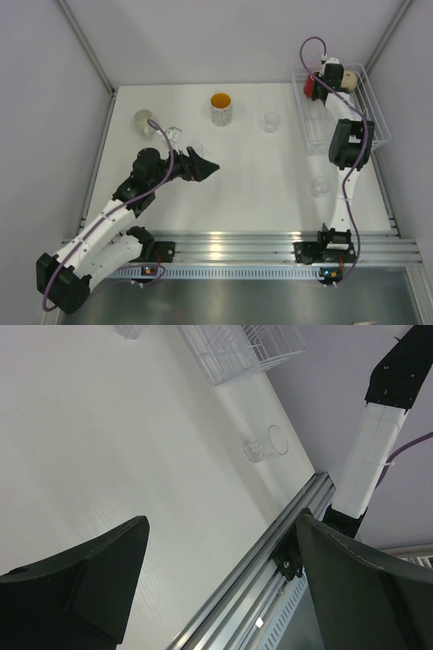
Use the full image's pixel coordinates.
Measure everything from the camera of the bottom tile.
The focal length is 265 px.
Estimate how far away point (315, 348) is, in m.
0.682
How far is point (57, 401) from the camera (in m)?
0.321
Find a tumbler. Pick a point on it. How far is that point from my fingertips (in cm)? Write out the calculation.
Where the fingertips would meet: at (221, 521), depth ≈ 14.9 cm
Tumbler: at (266, 446), depth ≈ 51.7 cm
Ahead = object depth - fingertip depth = 51.7 - 14.9 = 36.8 cm
Right of the fingertips ≈ 8.9 cm
Down from the fingertips ≈ -10.1 cm
Distance = sqrt(ahead^2 + right^2 + down^2) = sqrt(36.8^2 + 8.9^2 + (-10.1)^2) = 39.2 cm
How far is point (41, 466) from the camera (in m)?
0.290
